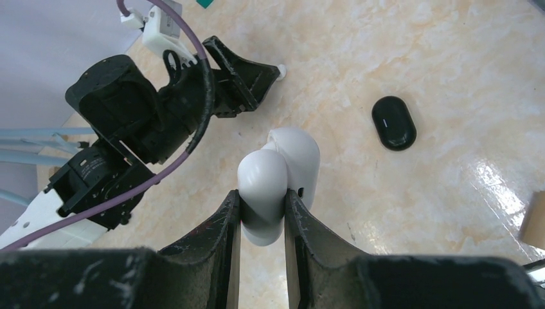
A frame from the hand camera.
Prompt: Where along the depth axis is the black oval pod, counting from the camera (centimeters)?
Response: Around 32 centimetres

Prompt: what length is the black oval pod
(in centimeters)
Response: Around 7 centimetres

